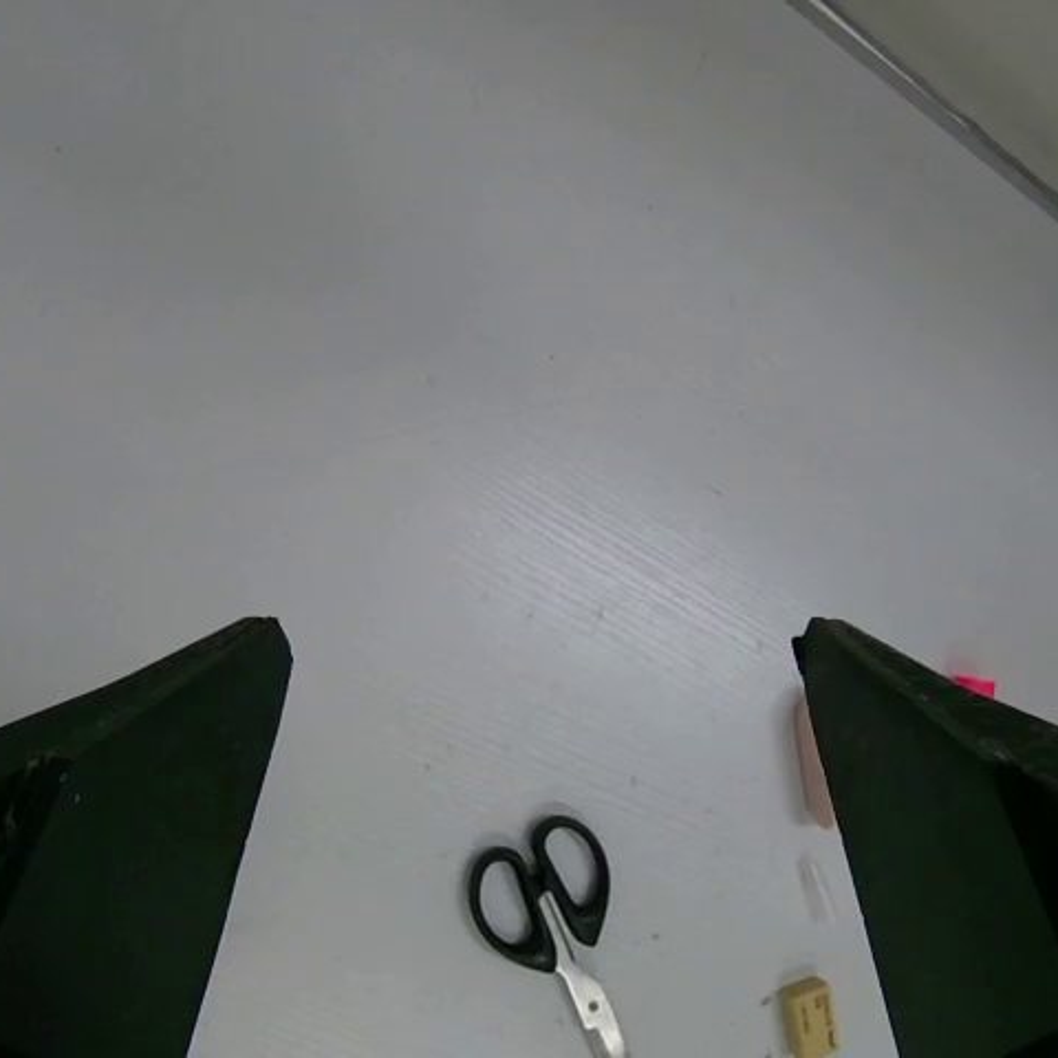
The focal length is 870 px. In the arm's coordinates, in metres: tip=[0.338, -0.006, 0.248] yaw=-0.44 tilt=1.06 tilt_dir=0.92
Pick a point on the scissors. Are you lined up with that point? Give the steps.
Scissors: at (554, 913)
Spot straight below the gripper: (371, 648)
Error right in the image ≈ 0.082 m
Error up in the image ≈ -0.118 m
Image right, in the arm's axes = (cos(yaw), sin(yaw)) = (cos(-0.44), sin(-0.44)) = (0.905, -0.426)
Image up, in the arm's axes = (-sin(yaw), cos(yaw)) = (0.426, 0.905)
Move = error right · image right + error up · image up = 0.082 · (0.905, -0.426) + (-0.118) · (0.426, 0.905) = (0.024, -0.142) m
New position = tip + move = (0.338, -0.006) + (0.024, -0.142) = (0.362, -0.148) m
Distance to move = √(0.024² + (-0.142)²) = 0.144 m
Lined up (within 0.02 m)? 0.144 ≥ 0.02, so no
